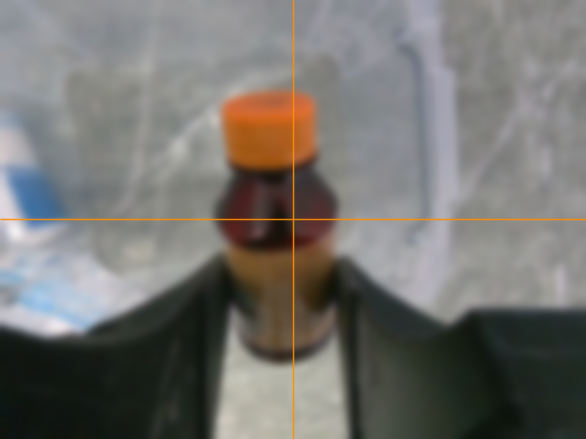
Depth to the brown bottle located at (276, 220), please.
Estimated at 4.3 inches.

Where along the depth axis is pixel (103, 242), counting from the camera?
The camera is 10.3 inches from pixel (103, 242).

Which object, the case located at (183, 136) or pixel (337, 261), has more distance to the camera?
I'd go with the case located at (183, 136).

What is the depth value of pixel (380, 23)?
About 10.7 inches.

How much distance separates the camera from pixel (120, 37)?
It's about 9.6 inches away.

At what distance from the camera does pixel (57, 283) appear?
9.6 inches.

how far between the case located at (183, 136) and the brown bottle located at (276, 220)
Close to 7.1 inches.

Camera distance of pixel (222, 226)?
Its depth is about 4.6 inches.

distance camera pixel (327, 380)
I'd estimate 12.1 inches.

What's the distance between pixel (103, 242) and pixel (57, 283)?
About 1.5 inches.

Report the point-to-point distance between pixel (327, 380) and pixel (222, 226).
Roughly 9.5 inches.

